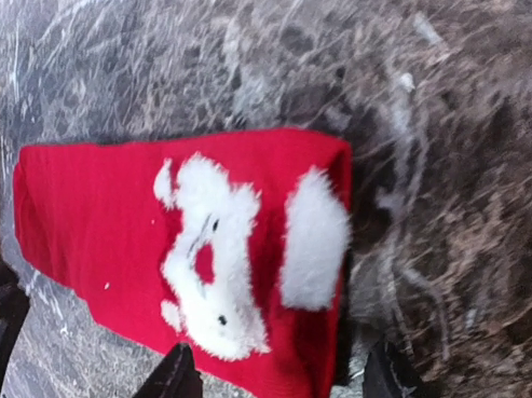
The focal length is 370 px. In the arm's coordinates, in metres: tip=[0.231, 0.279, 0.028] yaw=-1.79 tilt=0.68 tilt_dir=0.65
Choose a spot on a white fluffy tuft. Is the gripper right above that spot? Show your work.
White fluffy tuft: pixel (317, 238)
Going straight down, the gripper lands at: (310, 341)
Error right in the picture ≈ 0.002 m
Error up in the picture ≈ 0.026 m
Picture right, in the arm's axes = (cos(yaw), sin(yaw)) = (cos(-1.79), sin(-1.79)) = (-0.217, -0.976)
Picture up, in the arm's axes = (-sin(yaw), cos(yaw)) = (0.976, -0.217)
Move = error right × picture right + error up × picture up = 0.002 × (-0.217, -0.976) + 0.026 × (0.976, -0.217) = (0.025, -0.008) m
Goal = tip + move = (0.231, 0.279) + (0.025, -0.008) = (0.256, 0.271) m
Length of the move = √(0.025² + (-0.008)²) = 0.026 m
Lined up (within 0.02 m)? 0.026 ≥ 0.02, so no
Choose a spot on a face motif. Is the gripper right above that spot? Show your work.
Face motif: pixel (207, 271)
Going straight down, the gripper lands at: (310, 341)
Error right in the picture ≈ -0.033 m
Error up in the picture ≈ 0.013 m
Picture right, in the arm's axes = (cos(yaw), sin(yaw)) = (cos(-1.79), sin(-1.79)) = (-0.217, -0.976)
Picture up, in the arm's axes = (-sin(yaw), cos(yaw)) = (0.976, -0.217)
Move = error right × picture right + error up × picture up = -0.033 × (-0.217, -0.976) + 0.013 × (0.976, -0.217) = (0.020, 0.029) m
Goal = tip + move = (0.231, 0.279) + (0.020, 0.029) = (0.251, 0.308) m
Length of the move = √(0.020² + 0.029²) = 0.035 m
Lined up (within 0.02 m)? 0.035 ≥ 0.02, so no
